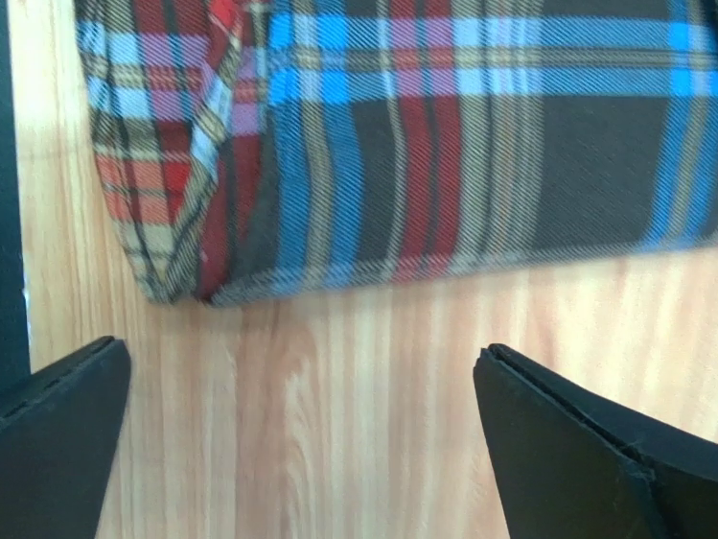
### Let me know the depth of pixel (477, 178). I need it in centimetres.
17.0 cm

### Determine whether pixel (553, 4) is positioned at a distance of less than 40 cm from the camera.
yes

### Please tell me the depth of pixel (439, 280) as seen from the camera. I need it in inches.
7.4 in

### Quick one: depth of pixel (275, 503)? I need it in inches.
7.5 in

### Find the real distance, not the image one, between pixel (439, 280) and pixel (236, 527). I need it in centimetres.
9.9 cm

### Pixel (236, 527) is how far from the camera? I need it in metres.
0.188 m

